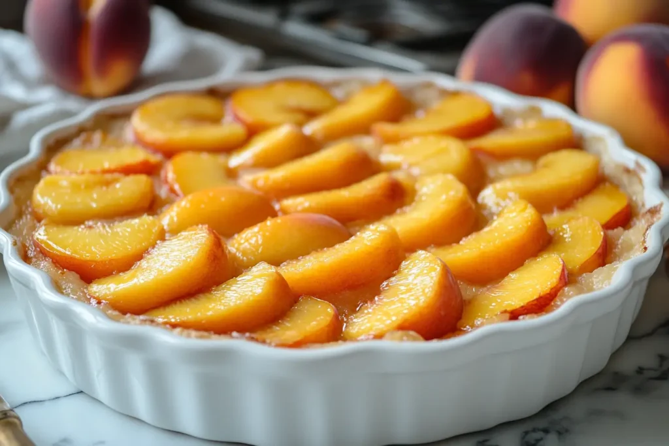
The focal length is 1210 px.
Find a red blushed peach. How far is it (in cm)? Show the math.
Pixel: (525, 53)
Edges: (465, 49), (581, 57)
Span in pixels = sqrt((581 - 465)^2 + (57 - 49)^2) = 116 px
Physical span ≈ 6.8 cm
Distance from the camera = focal length * physical span / span in pixels = 1210 * 6.8 / 116 = 70.9 cm
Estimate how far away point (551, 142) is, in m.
0.611
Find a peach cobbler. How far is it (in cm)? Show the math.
Pixel: (327, 215)
Edges: (18, 215), (655, 211)
Span in pixels = sqrt((655 - 18)^2 + (215 - 211)^2) = 637 px
Physical span ≈ 28.7 cm
Distance from the camera = focal length * physical span / span in pixels = 1210 * 28.7 / 637 = 54.5 cm
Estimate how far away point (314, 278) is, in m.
0.490
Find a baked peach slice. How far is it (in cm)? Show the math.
Pixel: (232, 304)
Edges: (146, 315), (290, 290)
Span in pixels = sqrt((290 - 146)^2 + (315 - 290)^2) = 146 px
Physical span ≈ 5.7 cm
Distance from the camera = focal length * physical span / span in pixels = 1210 * 5.7 / 146 = 47.2 cm
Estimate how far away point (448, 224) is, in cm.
53.1
